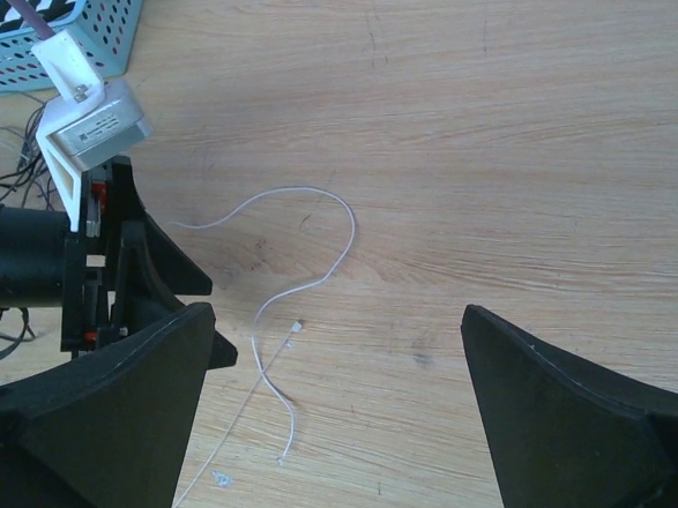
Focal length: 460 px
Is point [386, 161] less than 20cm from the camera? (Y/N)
N.
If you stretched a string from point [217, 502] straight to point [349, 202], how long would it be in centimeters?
24.8cm.
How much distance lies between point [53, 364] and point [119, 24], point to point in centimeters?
36.3cm.
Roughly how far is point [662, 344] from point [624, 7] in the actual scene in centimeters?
28.3cm.
